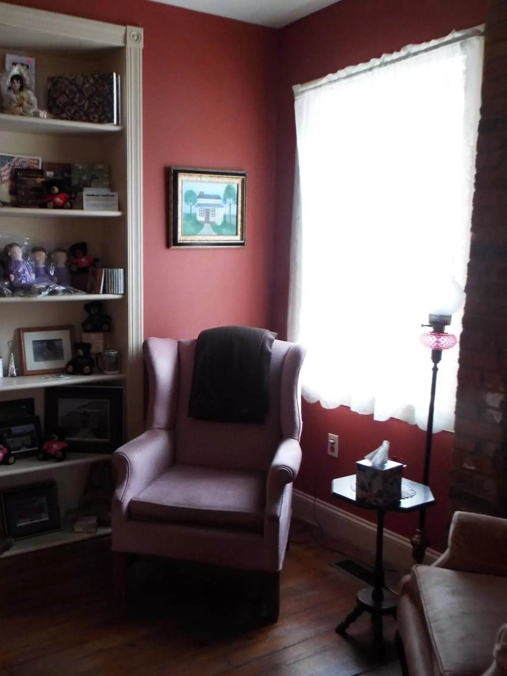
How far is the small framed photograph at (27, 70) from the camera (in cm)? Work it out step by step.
Edges: (30, 56), (30, 88)
Physical size: about 14.2 cm
Apparent size = 88 - 56 = 32 px
Focal length: about 640 px
Distance from the camera = focal length * physical size / apparent size = 640 * 14.2 / 32 = 284.0 cm
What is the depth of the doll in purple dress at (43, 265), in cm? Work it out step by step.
Edges: (37, 246), (44, 282)
Physical size: about 17.2 cm
Apparent size = sqrt((44 - 37)^2 + (282 - 246)^2) = 37 px
Distance from the camera = focal length * physical size / apparent size = 640 * 17.2 / 37 = 297.5 cm
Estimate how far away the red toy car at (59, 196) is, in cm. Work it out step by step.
Edges: (43, 201), (71, 201)
Physical size: about 12.7 cm
Apparent size = 71 - 43 = 28 px
Distance from the camera = focal length * physical size / apparent size = 640 * 12.7 / 28 = 290.3 cm
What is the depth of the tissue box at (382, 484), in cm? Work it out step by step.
Edges: (389, 459), (389, 509)
Physical size: about 17.3 cm
Apparent size = 509 - 459 = 50 px
Distance from the camera = focal length * physical size / apparent size = 640 * 17.3 / 50 = 221.4 cm
